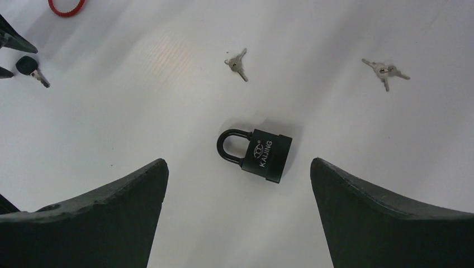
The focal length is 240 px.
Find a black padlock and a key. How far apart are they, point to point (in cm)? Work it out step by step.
Black padlock: at (264, 160), depth ≈ 28.3 cm
Key: at (27, 64), depth ≈ 35.5 cm
Gap across the image ≈ 37.1 cm
Depth gap = 35.5 - 28.3 = 7.2 cm
Total distance = √(gap across the image² + depth gap²) = √(37.1² + 7.2²) = 37.8 cm
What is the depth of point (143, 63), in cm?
34.7
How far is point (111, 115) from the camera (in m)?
0.334
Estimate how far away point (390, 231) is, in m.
0.070
